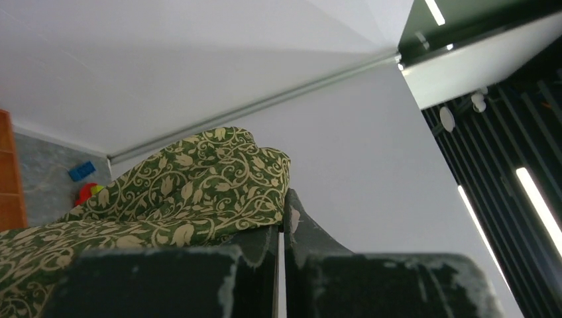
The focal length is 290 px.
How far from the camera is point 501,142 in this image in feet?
7.438

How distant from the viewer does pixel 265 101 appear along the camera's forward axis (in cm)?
87.0

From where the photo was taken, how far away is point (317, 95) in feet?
2.842

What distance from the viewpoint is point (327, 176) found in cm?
81.3

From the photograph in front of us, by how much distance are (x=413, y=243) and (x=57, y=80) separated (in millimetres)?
894

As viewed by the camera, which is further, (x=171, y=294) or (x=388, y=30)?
(x=388, y=30)

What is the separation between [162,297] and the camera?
31 millimetres

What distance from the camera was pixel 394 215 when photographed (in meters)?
0.780

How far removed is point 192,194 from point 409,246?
0.769 meters

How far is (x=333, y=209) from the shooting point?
79.3cm

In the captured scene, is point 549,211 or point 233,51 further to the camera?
point 549,211

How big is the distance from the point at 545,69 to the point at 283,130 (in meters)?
2.007

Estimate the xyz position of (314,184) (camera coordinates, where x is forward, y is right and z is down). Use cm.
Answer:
(81.1, 8.2, 7.0)

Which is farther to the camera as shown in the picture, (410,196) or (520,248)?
(520,248)

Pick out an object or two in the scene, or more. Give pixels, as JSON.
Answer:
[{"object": "tie", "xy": [185, 192]}]

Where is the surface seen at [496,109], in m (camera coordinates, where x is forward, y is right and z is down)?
(2.269, 1.688, -0.401)

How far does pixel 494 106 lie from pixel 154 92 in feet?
8.419

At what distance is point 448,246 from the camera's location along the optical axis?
0.754m
